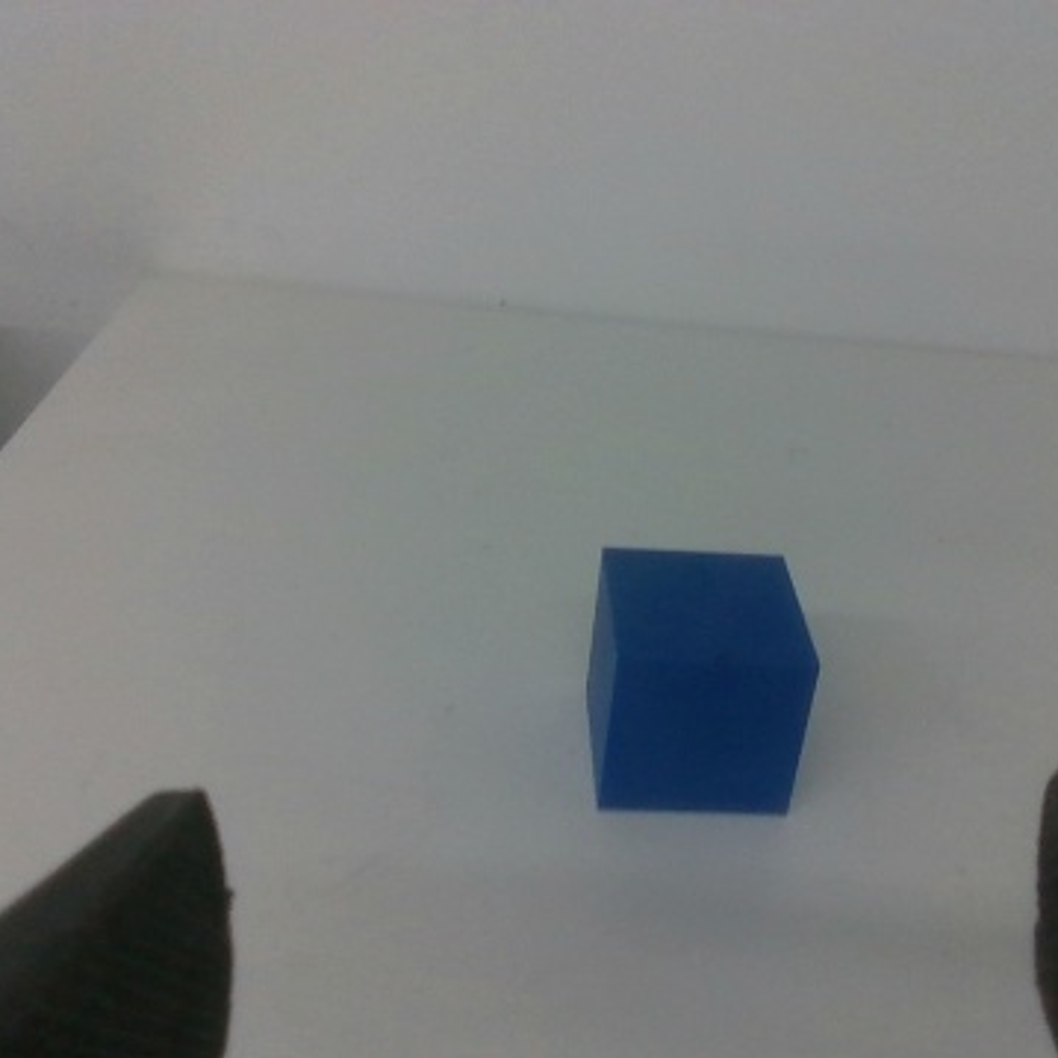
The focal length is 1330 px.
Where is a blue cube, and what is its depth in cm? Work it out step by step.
Pixel: (702, 658)
Edges: (696, 807), (708, 554)
Span in pixels = sqrt((708 - 696)^2 + (807 - 554)^2) = 253 px
Physical span ≈ 6.6 cm
Depth = focal length * physical span / span in pixels = 1330 * 6.6 / 253 = 34.7 cm
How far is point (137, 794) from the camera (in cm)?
33.8
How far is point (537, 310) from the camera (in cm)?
63.6
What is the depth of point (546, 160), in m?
0.597
